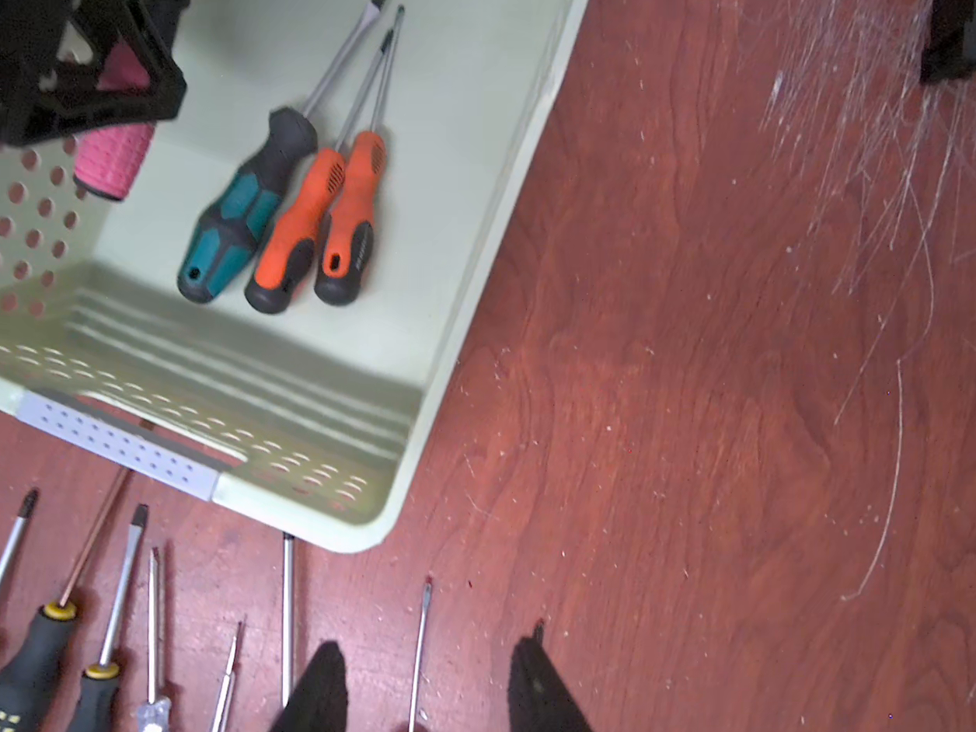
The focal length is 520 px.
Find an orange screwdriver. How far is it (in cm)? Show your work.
Location: (289, 252)
Edges: (262, 311), (392, 38)
Apparent size = √((392 − 262)² + (311 − 38)²) = 302 px
Physical size ≈ 15.5 cm
Distance from the camera = focal length × physical size / apparent size = 520 × 15.5 / 302 = 26.7 cm
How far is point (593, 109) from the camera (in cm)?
27.9
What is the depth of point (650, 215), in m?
0.276
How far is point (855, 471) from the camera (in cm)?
26.6
